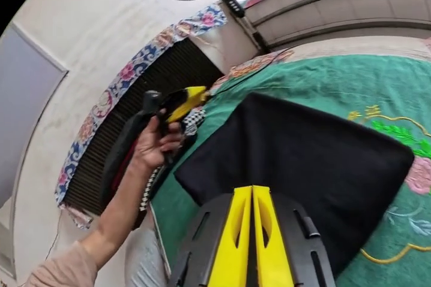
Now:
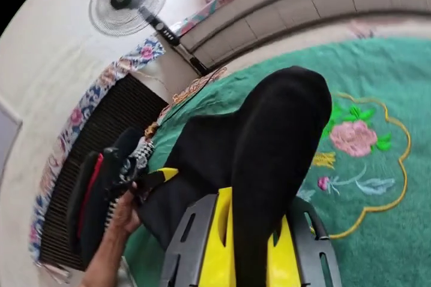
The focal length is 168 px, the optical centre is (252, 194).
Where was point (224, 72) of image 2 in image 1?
[291, 55]
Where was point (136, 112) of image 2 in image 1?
[190, 77]
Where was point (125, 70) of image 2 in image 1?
[184, 34]
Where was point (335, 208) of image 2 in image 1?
[386, 235]
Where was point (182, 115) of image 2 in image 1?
[241, 90]
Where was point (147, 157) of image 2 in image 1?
[197, 125]
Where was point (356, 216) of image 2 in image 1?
[400, 248]
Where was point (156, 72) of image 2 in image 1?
[216, 40]
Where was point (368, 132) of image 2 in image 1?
out of view
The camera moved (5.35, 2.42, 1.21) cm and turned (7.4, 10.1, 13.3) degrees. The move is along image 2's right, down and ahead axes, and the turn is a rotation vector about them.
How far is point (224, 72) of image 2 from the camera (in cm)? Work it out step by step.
In image 1: (291, 55)
Lens distortion: too large to triangulate
Depth by eye: about 65.1 cm
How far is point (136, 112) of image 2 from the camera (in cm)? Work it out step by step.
In image 1: (190, 77)
Lens distortion: too large to triangulate
Depth by eye: about 98.4 cm
